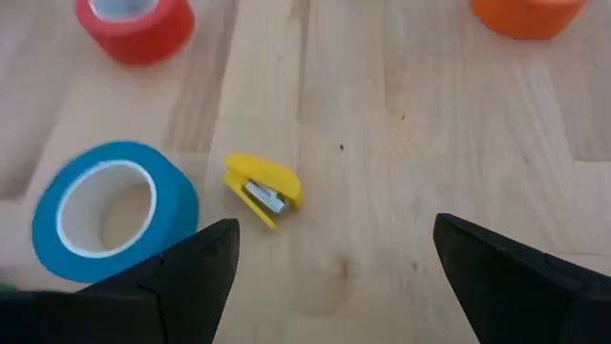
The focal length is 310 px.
The side offset from the fingertips to the small yellow stapler works out to 3.1 centimeters to the left.
From the look of it, the small yellow stapler is 14.1 centimeters from the camera.
